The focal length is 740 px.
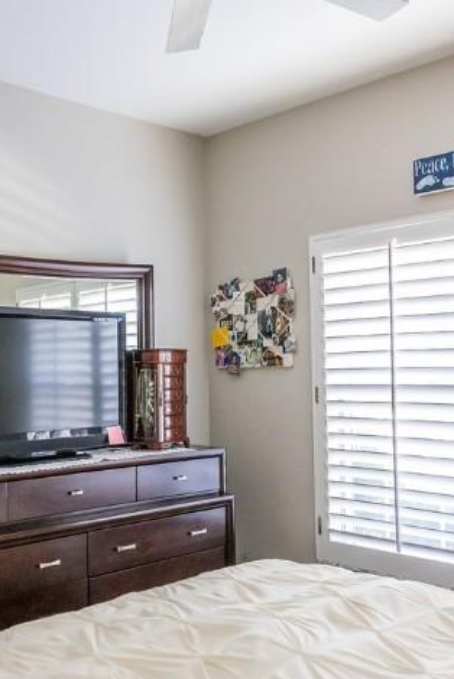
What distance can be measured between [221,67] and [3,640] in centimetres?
261

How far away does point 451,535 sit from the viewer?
10.5ft

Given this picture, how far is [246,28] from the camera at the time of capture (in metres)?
3.02

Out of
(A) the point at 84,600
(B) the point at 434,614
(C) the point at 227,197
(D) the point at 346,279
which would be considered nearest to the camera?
(B) the point at 434,614

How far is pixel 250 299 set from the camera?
13.7 feet

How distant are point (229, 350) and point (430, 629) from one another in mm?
2533

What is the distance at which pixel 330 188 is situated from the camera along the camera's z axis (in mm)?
3798

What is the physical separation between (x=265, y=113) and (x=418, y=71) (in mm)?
905

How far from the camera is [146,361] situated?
12.4 feet

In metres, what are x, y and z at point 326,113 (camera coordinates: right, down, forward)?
(0.50, -1.16, 3.83)

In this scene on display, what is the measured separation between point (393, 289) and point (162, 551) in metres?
1.60

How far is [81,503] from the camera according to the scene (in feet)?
10.2

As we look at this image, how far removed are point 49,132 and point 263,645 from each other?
2825mm

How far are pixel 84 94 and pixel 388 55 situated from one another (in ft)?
4.85

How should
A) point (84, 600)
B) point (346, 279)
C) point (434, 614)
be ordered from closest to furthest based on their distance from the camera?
point (434, 614)
point (84, 600)
point (346, 279)

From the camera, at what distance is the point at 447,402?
10.6 ft

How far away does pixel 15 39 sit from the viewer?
10.0ft

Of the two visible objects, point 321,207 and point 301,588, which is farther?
point 321,207

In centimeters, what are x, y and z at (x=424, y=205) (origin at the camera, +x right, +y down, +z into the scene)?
(89, -61, 341)

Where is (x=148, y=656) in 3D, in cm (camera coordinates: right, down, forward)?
(-18, 72, 167)

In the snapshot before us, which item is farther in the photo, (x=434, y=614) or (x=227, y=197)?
(x=227, y=197)

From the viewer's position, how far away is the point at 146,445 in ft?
12.2
